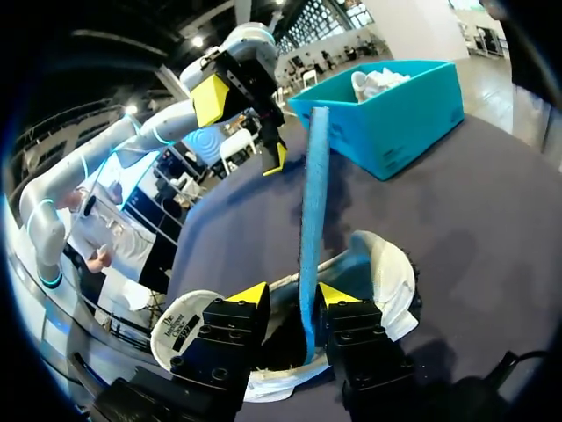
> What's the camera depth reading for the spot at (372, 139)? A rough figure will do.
0.23 m
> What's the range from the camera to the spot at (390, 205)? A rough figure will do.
0.25 m
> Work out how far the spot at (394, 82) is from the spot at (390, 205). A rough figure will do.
0.30 m
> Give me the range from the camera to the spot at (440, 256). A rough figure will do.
0.16 m
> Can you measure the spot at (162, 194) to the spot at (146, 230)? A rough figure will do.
2.53 m
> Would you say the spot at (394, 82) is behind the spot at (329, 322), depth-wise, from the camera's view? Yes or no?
yes
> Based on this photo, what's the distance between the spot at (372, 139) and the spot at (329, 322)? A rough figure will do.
0.24 m
